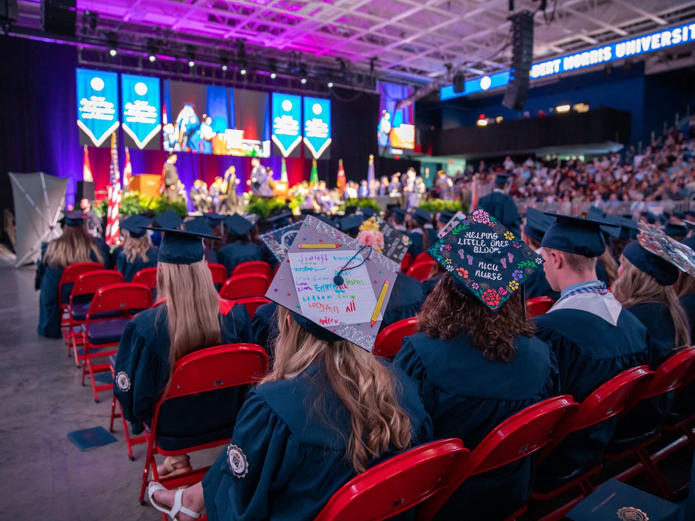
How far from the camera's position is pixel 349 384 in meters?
1.17

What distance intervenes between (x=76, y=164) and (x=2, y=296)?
8976 mm

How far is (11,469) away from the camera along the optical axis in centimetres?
253

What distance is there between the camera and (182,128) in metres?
16.0

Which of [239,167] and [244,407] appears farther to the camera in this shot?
[239,167]

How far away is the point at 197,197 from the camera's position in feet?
46.6

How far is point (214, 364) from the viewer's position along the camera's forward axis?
1.93 meters

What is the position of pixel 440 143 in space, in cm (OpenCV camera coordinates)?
(429, -544, 2231)

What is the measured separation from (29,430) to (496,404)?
9.61 feet

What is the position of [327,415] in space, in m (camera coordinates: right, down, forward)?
(-0.05, 0.36, 1.11)

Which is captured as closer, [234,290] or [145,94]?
[234,290]

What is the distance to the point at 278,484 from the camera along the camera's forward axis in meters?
1.10

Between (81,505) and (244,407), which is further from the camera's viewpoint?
(81,505)

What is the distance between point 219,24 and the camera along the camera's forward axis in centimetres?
1466

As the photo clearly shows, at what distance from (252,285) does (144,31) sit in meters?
14.7

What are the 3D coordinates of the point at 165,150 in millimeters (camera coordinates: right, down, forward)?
(-6112, -3691, 15978)

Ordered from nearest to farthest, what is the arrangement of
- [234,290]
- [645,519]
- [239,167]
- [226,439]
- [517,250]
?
[645,519] → [517,250] → [226,439] → [234,290] → [239,167]

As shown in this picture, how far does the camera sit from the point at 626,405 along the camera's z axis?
1.90 m

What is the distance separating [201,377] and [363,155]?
19788mm

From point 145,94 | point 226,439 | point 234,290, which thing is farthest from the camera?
point 145,94

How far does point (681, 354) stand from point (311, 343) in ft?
5.13

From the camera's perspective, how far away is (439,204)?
1482cm

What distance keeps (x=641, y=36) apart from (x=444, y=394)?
13.0m
